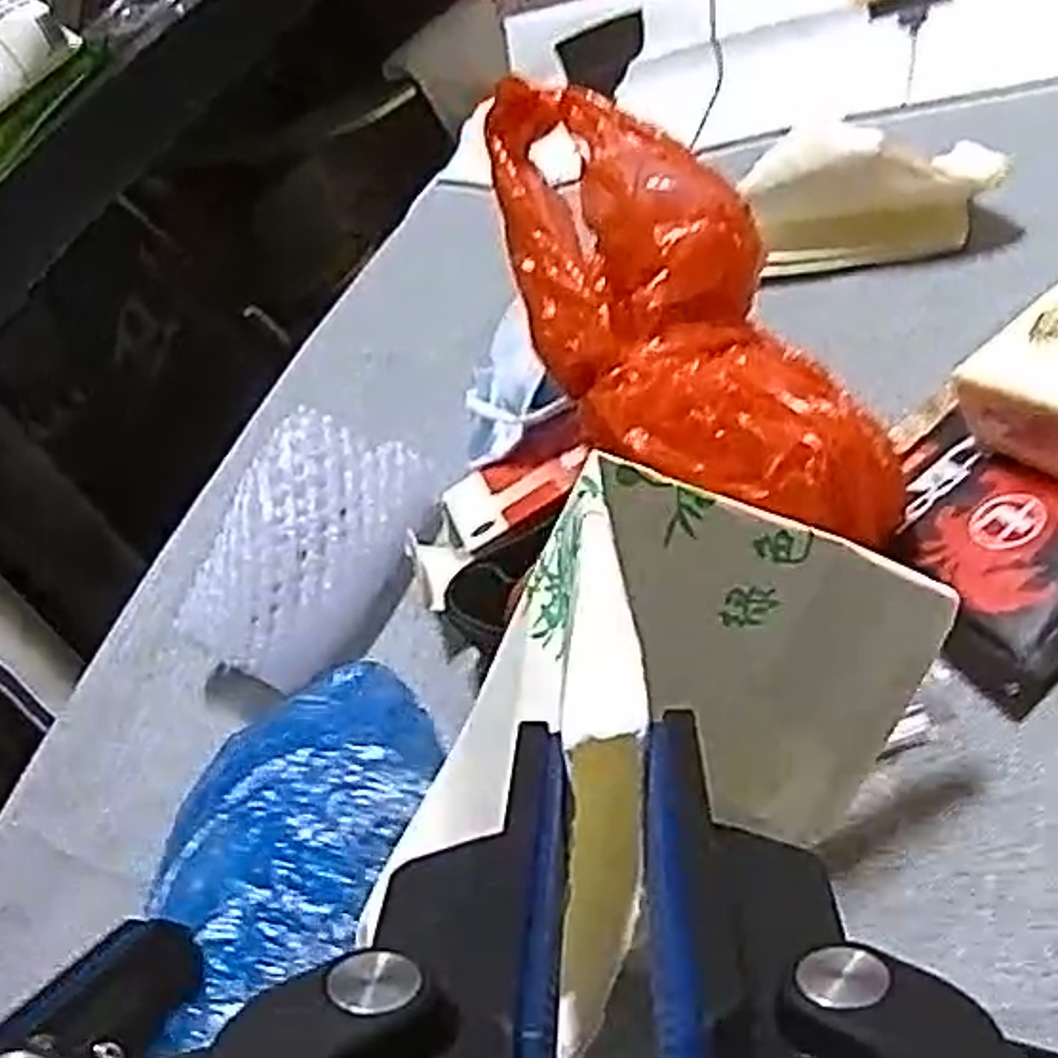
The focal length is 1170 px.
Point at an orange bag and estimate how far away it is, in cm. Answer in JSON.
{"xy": [680, 383], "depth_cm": 24.8}
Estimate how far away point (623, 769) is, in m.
0.119
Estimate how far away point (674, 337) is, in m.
0.263
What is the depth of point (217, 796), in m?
0.260
